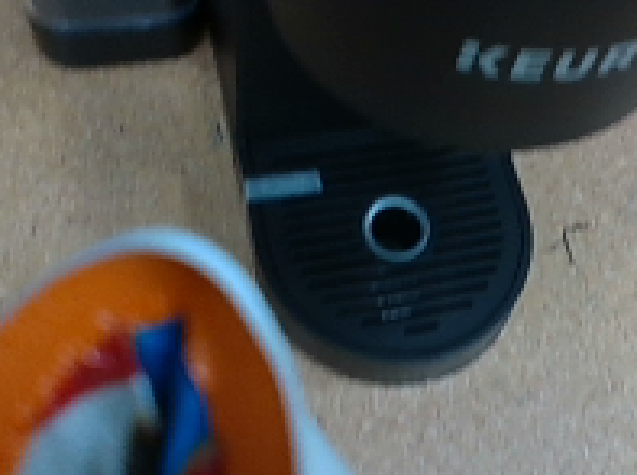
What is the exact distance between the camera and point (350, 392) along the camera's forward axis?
0.416m

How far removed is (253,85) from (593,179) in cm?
17.8

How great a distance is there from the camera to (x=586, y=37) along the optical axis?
0.199 m

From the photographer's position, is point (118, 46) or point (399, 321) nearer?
point (399, 321)

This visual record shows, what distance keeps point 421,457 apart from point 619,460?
0.274 feet

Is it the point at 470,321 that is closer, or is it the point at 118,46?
the point at 470,321

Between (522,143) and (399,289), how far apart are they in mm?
176

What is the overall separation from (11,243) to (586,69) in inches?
11.58

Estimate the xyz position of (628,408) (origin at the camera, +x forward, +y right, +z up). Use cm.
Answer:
(42.0, 13.3, -7.4)

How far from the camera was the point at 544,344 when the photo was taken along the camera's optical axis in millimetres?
430

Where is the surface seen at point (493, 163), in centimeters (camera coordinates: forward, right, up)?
(43.3, 7.7, 3.3)

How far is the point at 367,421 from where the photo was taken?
0.411 meters

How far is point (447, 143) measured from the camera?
9.43 inches

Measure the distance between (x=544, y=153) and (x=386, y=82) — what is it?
0.261 meters

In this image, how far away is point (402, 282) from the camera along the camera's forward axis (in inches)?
16.04

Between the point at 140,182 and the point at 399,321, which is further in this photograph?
the point at 140,182

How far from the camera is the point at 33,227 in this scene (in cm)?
43.8

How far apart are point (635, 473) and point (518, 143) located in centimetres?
22.6

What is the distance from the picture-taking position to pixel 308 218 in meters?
0.416

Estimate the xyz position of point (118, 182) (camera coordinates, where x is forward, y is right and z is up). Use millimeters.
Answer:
(449, -88, 25)

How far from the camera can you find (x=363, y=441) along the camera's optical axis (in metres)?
0.408
